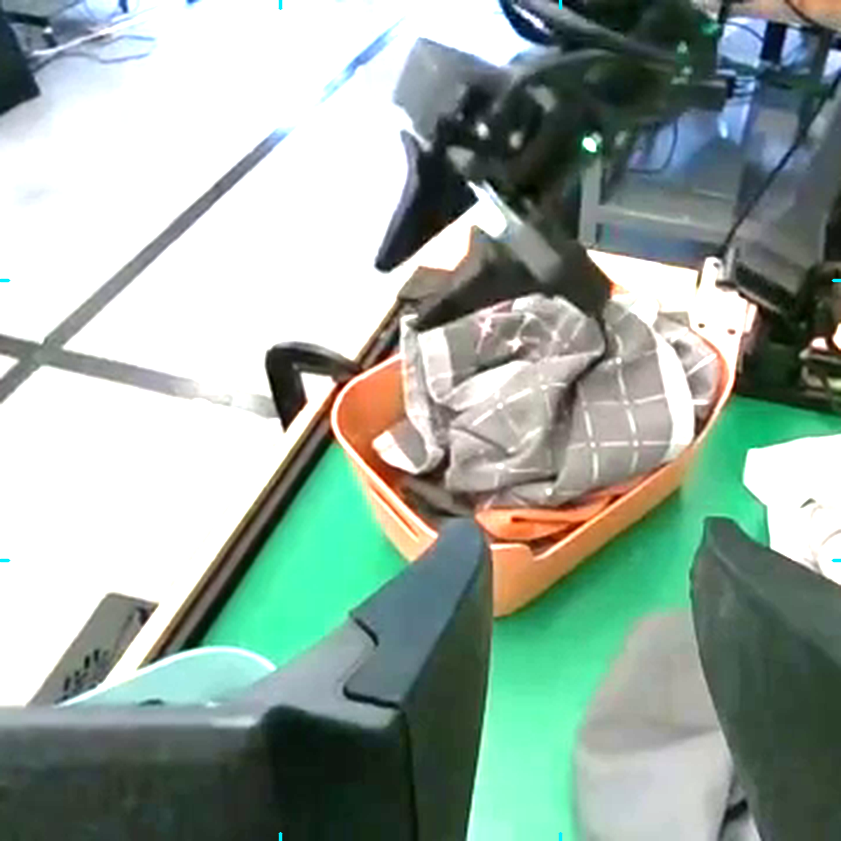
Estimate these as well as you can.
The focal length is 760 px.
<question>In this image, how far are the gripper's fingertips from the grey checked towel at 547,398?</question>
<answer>39.2cm</answer>
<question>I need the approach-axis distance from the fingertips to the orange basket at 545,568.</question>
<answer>36.5cm</answer>
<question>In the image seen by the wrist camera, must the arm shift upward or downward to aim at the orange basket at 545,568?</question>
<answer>Down</answer>
